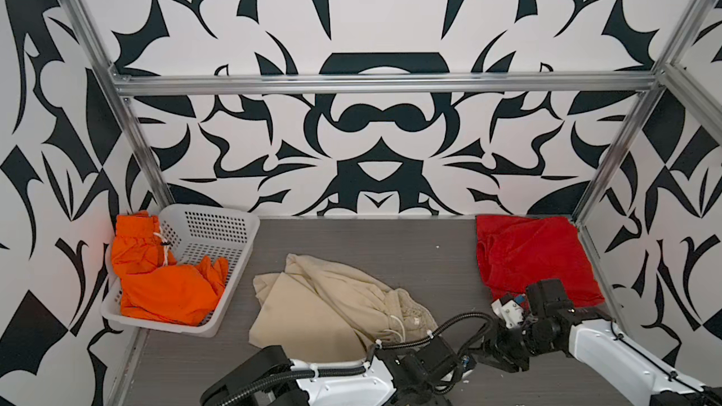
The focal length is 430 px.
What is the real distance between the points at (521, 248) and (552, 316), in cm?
46.6
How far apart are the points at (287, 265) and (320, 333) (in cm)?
23.7
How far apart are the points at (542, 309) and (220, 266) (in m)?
0.757
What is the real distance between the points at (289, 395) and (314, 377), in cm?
4.4
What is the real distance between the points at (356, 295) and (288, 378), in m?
0.514
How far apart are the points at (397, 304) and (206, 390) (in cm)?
55.2
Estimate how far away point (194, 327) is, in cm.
88.0
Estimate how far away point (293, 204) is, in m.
1.256
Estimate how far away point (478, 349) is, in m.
0.810
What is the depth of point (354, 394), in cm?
57.9
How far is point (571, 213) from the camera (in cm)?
129.7
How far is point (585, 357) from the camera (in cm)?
61.4
